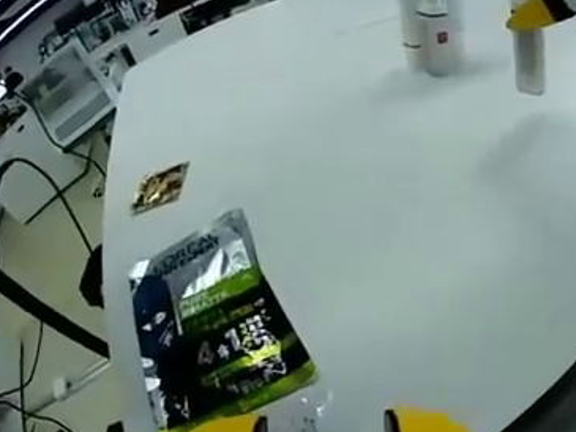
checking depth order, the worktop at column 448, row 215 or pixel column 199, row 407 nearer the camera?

Pixel column 199, row 407

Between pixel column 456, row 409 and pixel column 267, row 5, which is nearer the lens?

Pixel column 456, row 409

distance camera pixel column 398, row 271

202 mm

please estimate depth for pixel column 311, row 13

697 mm

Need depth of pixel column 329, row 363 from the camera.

177 mm

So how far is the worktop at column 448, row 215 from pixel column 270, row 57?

439 mm

